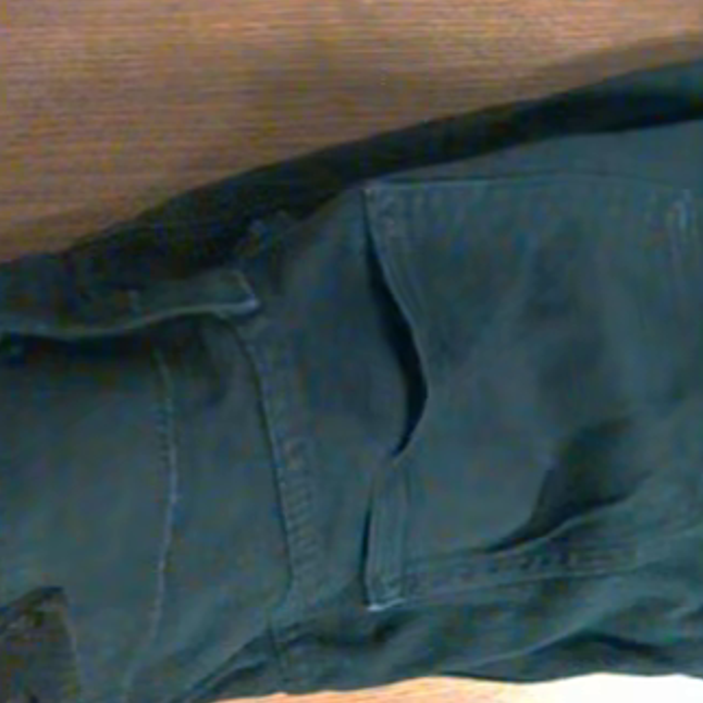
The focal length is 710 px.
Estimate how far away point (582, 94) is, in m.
0.28
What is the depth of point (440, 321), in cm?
22.2
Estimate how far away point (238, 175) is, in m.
0.27
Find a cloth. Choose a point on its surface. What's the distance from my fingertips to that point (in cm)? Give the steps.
Where the fingertips would meet: pixel (419, 624), depth: about 9.5 cm
Cloth: pixel (577, 362), depth: about 24.0 cm
Ahead = object depth - fingertip depth = 24.0 - 9.5 = 14.5 cm
Right of the fingertips: about 5.2 cm
Down from the fingertips: about -3.8 cm
Total distance = sqrt(ahead^2 + right^2 + down^2) = sqrt(14.5^2 + 5.2^2 + (-3.8)^2) = 15.9 cm
